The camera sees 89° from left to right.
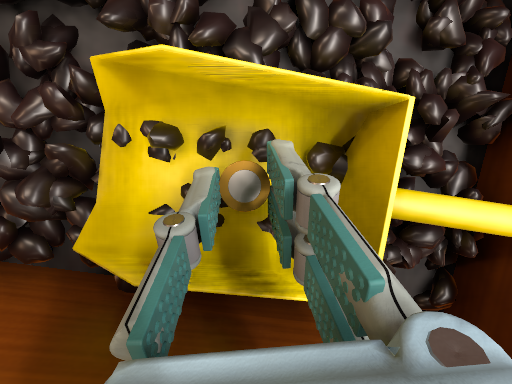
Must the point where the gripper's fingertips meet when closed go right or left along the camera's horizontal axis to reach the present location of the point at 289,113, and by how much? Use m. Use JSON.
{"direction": "right", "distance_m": 0.025}

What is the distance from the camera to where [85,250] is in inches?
5.41

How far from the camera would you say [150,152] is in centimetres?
15.7

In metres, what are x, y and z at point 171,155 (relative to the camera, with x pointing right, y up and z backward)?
(-0.052, 0.022, -0.159)

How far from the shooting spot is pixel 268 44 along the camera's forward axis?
15.6 cm

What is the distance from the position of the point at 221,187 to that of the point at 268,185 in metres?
0.025

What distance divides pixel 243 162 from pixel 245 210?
26 millimetres

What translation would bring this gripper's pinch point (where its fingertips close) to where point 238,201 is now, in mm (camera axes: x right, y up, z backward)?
(-4, -3, -11)

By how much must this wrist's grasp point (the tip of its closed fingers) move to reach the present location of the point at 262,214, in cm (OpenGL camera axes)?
(1.0, -1.3, -3.9)

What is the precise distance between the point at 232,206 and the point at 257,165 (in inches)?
1.02

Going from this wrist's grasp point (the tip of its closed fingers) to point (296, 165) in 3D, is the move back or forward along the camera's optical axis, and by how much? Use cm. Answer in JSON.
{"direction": "back", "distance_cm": 2.6}

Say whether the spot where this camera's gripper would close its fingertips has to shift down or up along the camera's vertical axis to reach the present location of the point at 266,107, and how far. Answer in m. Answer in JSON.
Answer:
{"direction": "up", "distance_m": 0.050}

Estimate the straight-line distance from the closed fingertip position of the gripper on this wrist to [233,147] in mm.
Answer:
45

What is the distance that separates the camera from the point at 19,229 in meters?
0.162

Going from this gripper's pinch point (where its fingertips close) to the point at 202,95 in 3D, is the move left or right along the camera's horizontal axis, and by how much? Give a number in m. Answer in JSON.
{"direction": "left", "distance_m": 0.024}

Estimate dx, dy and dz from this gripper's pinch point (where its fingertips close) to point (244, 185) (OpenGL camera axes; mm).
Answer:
(-1, 5, -10)

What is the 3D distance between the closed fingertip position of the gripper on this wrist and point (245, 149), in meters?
0.044

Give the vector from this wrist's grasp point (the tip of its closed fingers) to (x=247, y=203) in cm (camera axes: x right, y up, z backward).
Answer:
(0.1, -0.4, -1.1)

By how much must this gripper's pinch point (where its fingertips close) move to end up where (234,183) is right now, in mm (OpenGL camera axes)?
(-6, 6, -10)

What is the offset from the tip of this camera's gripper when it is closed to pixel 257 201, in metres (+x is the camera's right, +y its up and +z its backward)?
(0.006, -0.003, -0.011)
